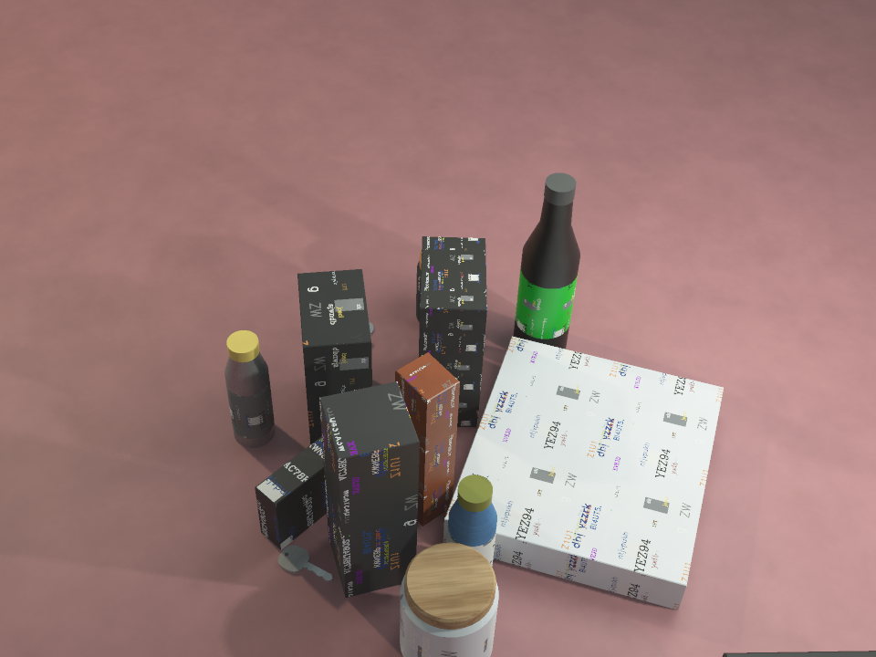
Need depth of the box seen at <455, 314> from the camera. Approximately 110.9 centimeters.
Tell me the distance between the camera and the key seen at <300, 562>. Approximately 110.8 centimeters.
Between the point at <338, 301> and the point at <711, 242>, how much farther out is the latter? Approximately 31.4 centimeters.
